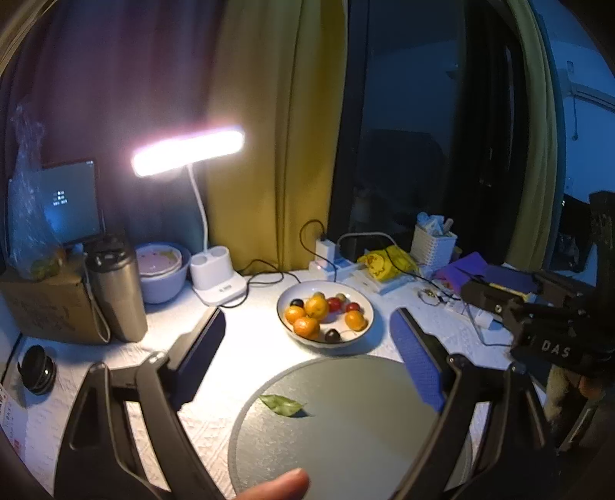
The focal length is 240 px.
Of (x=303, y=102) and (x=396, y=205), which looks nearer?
(x=303, y=102)

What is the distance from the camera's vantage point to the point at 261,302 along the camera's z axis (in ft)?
1.518

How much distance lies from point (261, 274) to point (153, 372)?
501 millimetres

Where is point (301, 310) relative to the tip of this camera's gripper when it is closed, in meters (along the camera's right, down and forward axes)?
(-0.008, 0.072, 0.270)

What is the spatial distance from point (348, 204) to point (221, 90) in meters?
0.421

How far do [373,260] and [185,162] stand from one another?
439 millimetres

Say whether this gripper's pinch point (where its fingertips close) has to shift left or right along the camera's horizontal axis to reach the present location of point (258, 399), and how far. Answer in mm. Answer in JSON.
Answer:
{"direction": "left", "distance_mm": 63}

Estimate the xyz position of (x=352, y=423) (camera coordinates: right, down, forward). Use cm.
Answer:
(5.8, 22.3, 23.6)

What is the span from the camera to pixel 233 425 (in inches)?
8.62

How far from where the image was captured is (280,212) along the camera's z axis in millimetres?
505

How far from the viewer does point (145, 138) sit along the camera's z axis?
34.5 centimetres

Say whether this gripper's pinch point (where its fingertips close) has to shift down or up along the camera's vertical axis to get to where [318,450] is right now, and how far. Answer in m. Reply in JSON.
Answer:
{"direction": "down", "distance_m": 0.201}

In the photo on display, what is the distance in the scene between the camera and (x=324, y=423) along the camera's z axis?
0.236m

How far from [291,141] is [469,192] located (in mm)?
969

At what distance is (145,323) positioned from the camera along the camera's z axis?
32.2 centimetres

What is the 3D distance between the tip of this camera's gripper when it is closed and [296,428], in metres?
0.210

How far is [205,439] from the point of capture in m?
0.193

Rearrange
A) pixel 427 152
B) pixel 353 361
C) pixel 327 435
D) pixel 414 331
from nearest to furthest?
pixel 414 331, pixel 327 435, pixel 353 361, pixel 427 152

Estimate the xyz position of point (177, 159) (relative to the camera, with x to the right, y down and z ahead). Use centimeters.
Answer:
(-16.7, -11.6, 25.7)

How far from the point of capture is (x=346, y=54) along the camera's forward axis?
31.9cm

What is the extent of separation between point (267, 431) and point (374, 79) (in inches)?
30.08

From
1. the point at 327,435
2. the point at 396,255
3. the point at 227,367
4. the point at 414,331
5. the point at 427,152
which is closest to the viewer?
the point at 414,331

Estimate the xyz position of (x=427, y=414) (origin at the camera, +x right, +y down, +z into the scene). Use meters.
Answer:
(0.169, 0.231, 0.236)

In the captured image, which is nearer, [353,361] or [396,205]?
[353,361]

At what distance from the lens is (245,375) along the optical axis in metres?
0.298

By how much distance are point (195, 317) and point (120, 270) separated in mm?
177

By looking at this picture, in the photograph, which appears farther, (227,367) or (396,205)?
(396,205)
